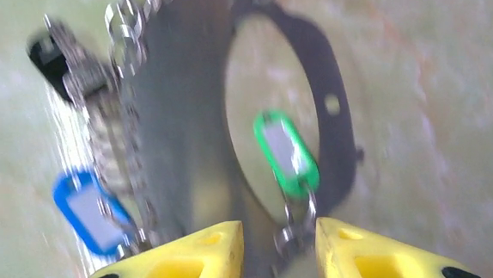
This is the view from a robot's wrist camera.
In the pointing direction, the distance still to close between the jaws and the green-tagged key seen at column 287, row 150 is 8.7 centimetres.
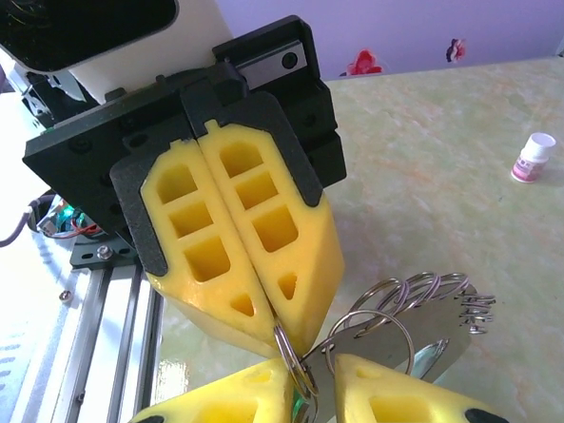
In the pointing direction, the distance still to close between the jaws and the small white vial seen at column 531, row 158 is 32.6 centimetres.
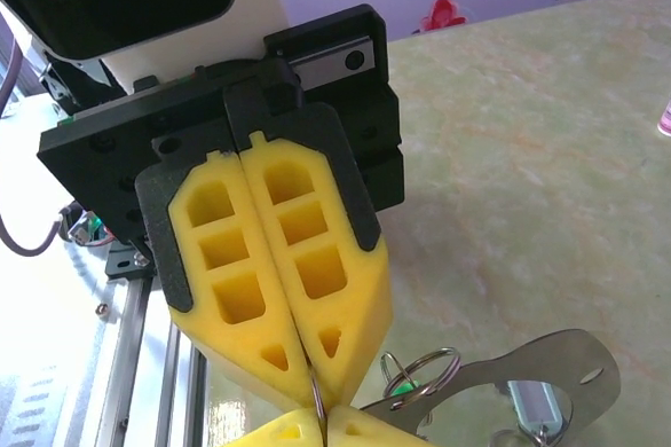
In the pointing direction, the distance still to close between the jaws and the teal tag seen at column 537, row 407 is 11.2 centimetres.
